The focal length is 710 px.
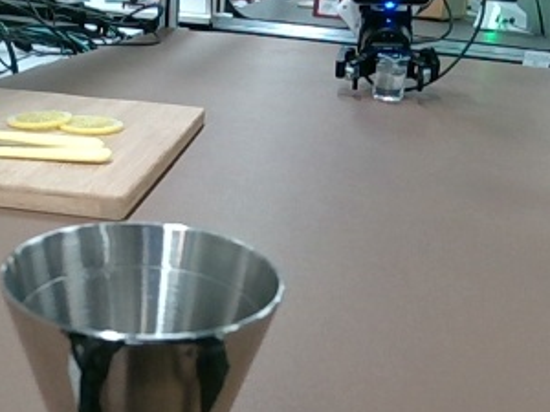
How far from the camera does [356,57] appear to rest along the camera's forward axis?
1.061 m

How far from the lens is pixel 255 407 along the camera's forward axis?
28.3 cm

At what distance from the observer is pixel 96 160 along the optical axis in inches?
20.94

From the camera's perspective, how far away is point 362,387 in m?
0.306

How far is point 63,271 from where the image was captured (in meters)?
0.130

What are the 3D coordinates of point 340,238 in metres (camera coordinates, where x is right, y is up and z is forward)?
(0.043, -0.023, 0.483)

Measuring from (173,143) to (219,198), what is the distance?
0.105 metres

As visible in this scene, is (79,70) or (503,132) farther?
(79,70)

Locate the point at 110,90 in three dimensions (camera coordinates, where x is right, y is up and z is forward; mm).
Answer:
(-212, 147, 923)

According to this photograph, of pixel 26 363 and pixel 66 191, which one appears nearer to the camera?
pixel 26 363

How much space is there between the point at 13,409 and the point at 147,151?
34.4 centimetres

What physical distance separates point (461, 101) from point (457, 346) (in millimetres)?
825

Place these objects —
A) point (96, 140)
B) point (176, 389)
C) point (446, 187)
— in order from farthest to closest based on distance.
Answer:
1. point (446, 187)
2. point (96, 140)
3. point (176, 389)

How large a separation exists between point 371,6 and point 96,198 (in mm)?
669

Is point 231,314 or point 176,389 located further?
point 231,314

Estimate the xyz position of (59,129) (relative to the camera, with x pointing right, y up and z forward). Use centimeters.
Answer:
(-18.7, 6.6, 61.6)

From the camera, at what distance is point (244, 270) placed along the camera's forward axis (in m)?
0.134

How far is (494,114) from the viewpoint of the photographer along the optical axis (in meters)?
1.036

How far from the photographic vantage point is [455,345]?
13.95 inches

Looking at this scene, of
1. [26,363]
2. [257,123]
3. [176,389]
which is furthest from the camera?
[257,123]

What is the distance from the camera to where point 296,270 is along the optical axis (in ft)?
1.387

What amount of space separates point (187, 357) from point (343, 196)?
18.86 inches

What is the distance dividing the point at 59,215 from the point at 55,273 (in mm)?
354
